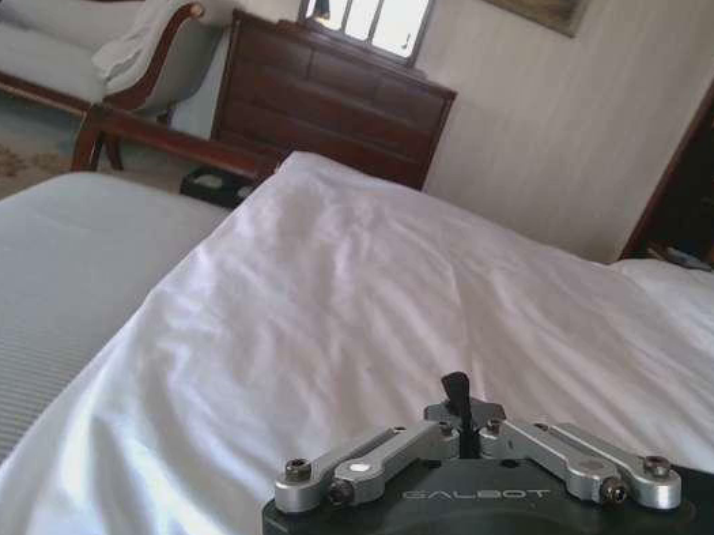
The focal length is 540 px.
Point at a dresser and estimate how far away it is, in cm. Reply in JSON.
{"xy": [299, 91], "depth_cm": 275.5}
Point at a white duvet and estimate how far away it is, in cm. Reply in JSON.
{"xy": [312, 324], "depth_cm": 69.8}
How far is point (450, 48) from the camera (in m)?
3.162
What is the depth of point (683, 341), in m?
1.212
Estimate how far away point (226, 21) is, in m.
2.537
